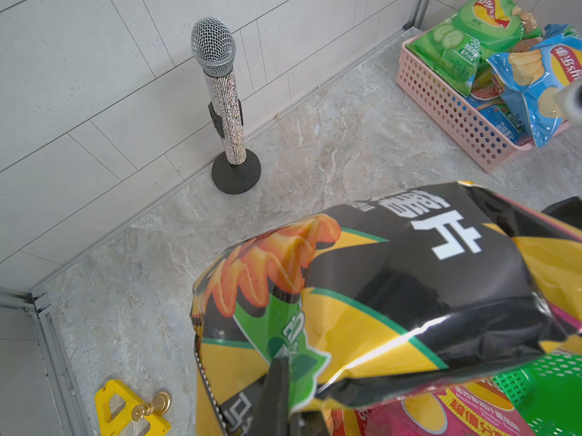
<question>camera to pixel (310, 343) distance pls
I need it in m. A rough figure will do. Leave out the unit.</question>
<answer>0.07</answer>
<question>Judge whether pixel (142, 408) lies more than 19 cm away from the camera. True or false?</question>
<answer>true</answer>
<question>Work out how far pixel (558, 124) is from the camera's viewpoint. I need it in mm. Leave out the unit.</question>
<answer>422</answer>
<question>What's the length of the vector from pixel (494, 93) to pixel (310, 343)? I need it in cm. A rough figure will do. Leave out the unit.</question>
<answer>64</answer>
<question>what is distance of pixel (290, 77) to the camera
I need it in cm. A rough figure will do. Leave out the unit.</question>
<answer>59</answer>
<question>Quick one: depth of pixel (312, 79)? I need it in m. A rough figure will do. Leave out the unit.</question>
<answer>0.64</answer>
